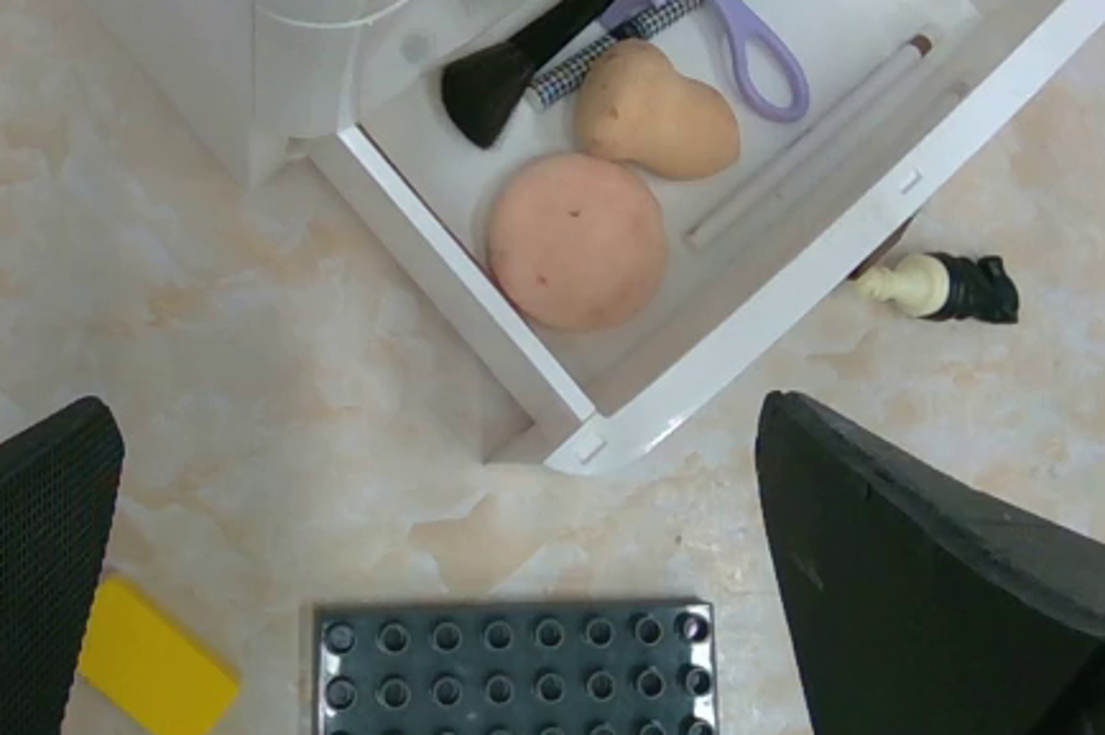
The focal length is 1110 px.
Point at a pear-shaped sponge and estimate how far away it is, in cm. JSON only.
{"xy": [654, 113], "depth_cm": 34.0}
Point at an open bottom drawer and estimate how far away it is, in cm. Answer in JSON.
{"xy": [690, 368], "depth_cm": 29.4}
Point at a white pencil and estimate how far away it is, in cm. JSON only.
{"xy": [817, 136], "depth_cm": 38.7}
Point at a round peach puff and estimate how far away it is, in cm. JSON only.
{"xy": [575, 241], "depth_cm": 34.9}
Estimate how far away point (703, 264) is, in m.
0.373
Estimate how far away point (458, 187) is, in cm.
36.1
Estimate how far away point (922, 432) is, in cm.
38.4
